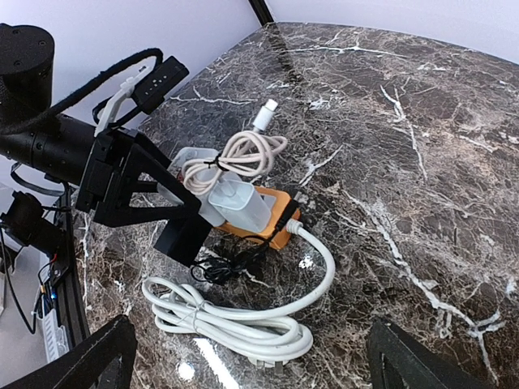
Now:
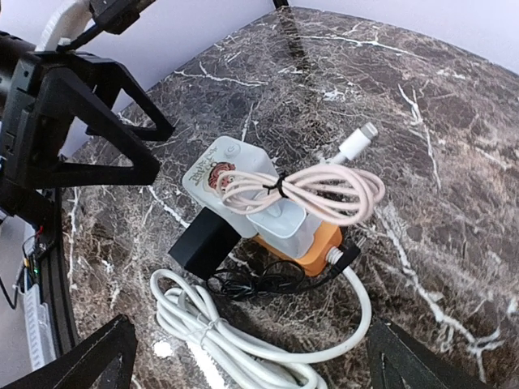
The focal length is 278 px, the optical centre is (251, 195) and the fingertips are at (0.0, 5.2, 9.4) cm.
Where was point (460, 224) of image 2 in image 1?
[449, 212]
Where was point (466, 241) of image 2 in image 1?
[457, 227]
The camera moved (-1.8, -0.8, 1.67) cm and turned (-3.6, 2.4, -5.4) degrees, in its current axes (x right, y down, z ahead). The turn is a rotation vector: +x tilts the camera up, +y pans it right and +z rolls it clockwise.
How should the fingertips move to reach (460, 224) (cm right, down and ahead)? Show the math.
In image 1: (449, 212)
Lens distortion: too large to triangulate
Depth by eye ≈ 20.0 cm
Right of the camera ≈ 18.6 cm
Down from the camera ≈ 2.6 cm
Offset = (right, down, depth) - fingertips = (18.6, 2.6, 20.0) - (0.0, 5.2, 9.4) = (18.6, -2.6, 10.6) cm
Would the fingertips close on that exact spot? no
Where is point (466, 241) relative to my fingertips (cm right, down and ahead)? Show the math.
In image 1: (457, 227)
Lens distortion: too large to triangulate
Depth by eye ≈ 19.0 cm
Right of the camera ≈ 18.7 cm
Down from the camera ≈ 4.0 cm
Offset = (right, down, depth) - fingertips = (18.7, 4.0, 19.0) - (0.0, 5.2, 9.4) = (18.7, -1.2, 9.6) cm
Would the fingertips close on that exact spot? no
